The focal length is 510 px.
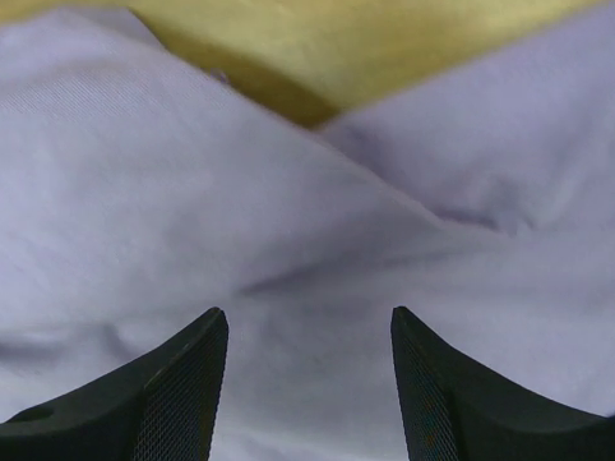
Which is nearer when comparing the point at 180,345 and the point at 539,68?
the point at 180,345

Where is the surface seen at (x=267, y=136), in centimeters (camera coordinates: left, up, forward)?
(1.1, 2.6, 14.4)

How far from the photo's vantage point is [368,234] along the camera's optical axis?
160 mm

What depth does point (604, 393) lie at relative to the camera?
0.169 metres

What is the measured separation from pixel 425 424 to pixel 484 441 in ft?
0.131

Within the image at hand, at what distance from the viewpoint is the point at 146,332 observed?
0.578 feet

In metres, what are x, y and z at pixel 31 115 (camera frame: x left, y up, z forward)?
(0.076, 0.032, 0.142)

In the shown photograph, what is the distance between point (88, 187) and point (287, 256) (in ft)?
0.204

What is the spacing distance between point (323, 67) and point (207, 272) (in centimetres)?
7.4

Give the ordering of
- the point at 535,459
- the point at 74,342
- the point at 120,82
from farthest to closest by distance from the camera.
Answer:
the point at 74,342, the point at 120,82, the point at 535,459

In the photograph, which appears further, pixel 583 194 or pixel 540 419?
pixel 583 194

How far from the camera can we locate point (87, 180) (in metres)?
0.149

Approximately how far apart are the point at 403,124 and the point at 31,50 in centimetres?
11.3

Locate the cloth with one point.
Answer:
[299, 201]

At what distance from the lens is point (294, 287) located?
0.175 meters

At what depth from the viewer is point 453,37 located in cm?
14.7

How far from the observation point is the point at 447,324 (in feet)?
0.570

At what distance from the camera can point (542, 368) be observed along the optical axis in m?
0.171
